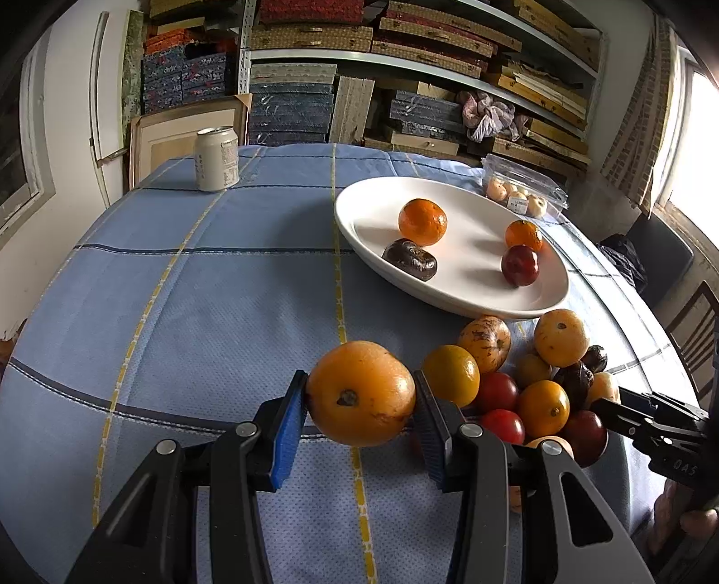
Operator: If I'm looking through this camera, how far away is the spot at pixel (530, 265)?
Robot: 23 cm
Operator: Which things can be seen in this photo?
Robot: A gripper, assorted fruits, a white oval plate, a can, a clear plastic container, and shelves of stacked boxes are in view.
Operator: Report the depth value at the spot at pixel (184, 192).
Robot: 33 cm
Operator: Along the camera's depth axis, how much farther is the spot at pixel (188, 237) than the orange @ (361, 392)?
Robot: 15 cm
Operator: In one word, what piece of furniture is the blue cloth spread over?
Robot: Table
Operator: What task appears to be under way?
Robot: The gripper seems to be picking up fruit from a pile, probably to move it onto the plate.
